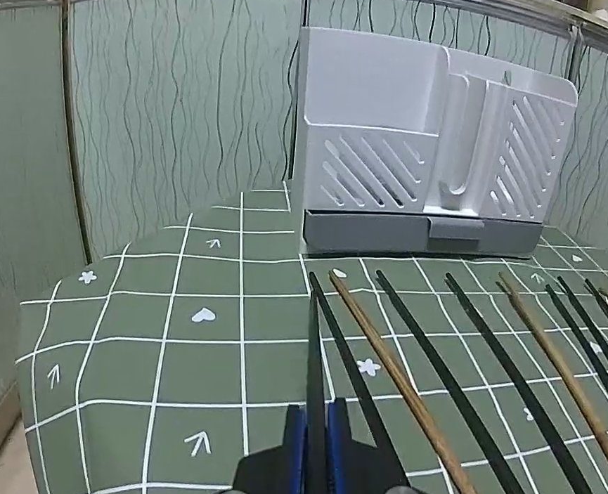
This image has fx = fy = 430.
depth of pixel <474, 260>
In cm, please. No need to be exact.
38 cm
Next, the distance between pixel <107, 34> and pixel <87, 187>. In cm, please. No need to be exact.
32 cm
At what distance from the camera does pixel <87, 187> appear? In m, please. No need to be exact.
0.82 m
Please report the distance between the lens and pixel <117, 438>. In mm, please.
185 mm
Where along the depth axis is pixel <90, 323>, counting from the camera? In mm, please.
257 mm
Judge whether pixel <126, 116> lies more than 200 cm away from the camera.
no
